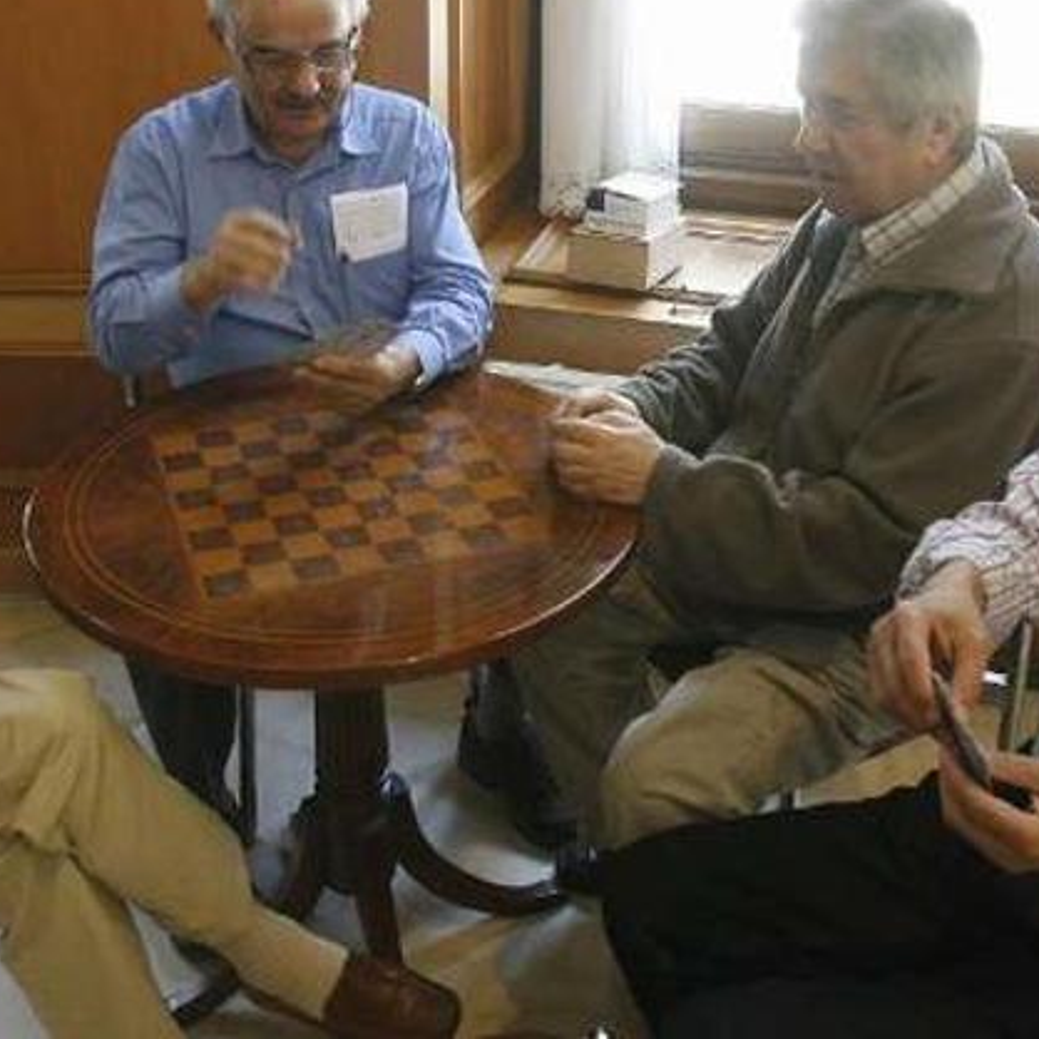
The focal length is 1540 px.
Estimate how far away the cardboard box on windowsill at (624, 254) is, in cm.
278.3
